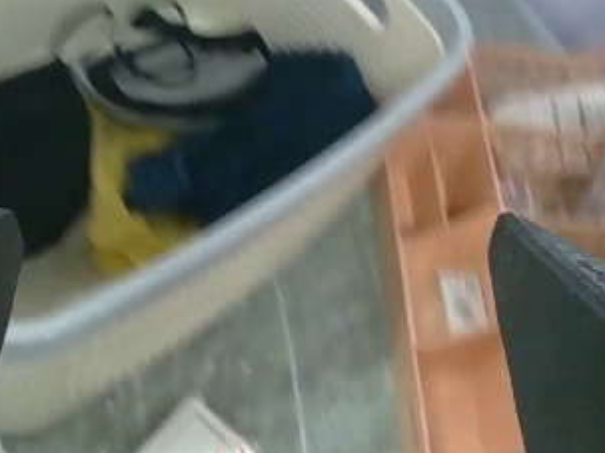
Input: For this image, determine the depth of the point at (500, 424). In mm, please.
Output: 608 millimetres
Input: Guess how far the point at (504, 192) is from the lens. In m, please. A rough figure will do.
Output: 0.67 metres
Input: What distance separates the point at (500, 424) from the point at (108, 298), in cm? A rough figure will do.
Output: 33 centimetres
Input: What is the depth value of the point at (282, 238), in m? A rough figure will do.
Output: 0.53 metres
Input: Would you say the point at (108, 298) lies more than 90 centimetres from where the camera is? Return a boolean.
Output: false
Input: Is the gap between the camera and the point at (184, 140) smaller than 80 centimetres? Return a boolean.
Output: true
